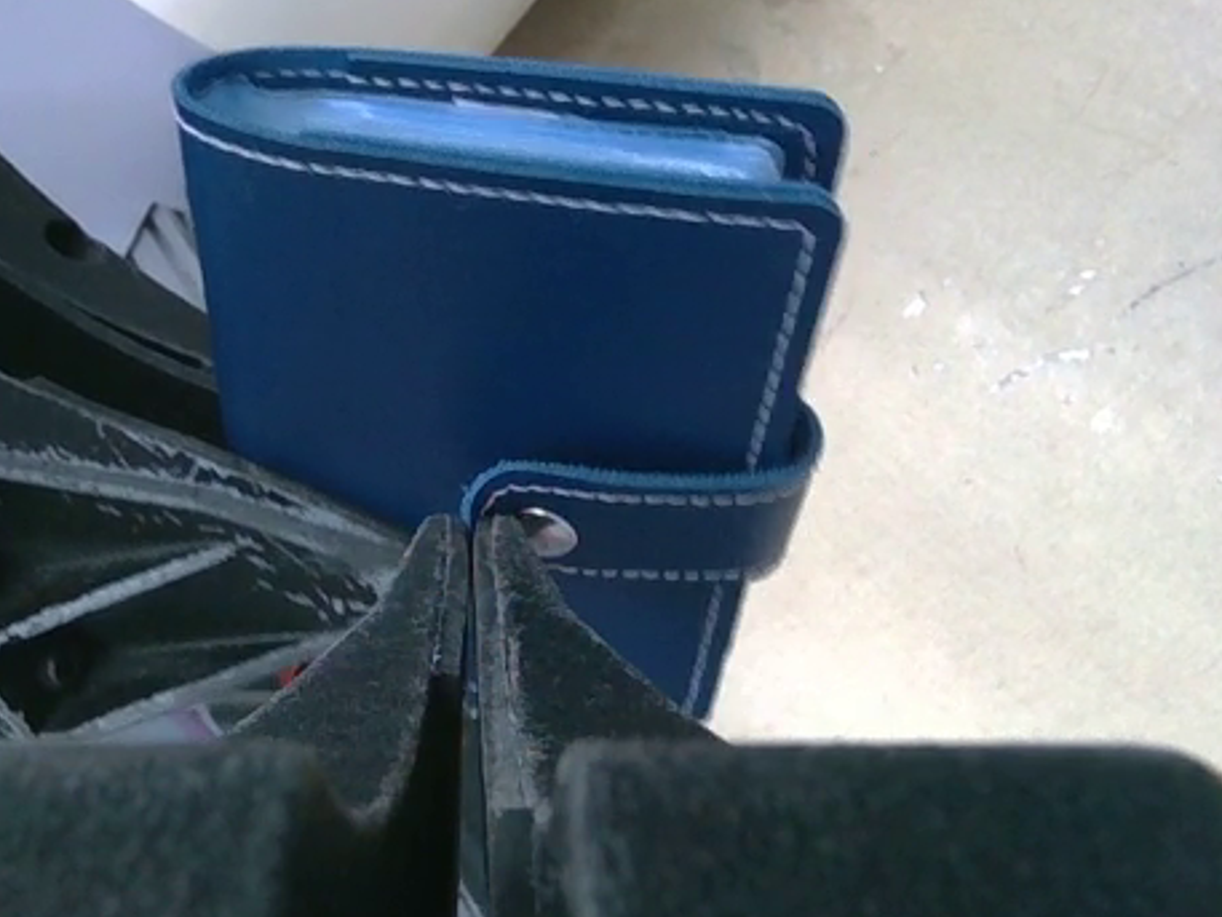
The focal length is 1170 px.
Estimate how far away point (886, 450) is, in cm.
38.4
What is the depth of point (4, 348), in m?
0.176
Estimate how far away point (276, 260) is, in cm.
13.6
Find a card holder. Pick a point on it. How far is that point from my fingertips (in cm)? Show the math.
Where the fingertips would meet: pixel (471, 536), depth ≈ 15.0 cm
Card holder: pixel (522, 244), depth ≈ 12.7 cm
Forward = object depth - fingertip depth = 12.7 - 15.0 = -2.3 cm
Right of the fingertips ≈ 0.6 cm
Down from the fingertips ≈ -3.4 cm
Distance = √(forward² + right² + down²) = √((-2.3)² + 0.6² + (-3.4)²) = 4.1 cm
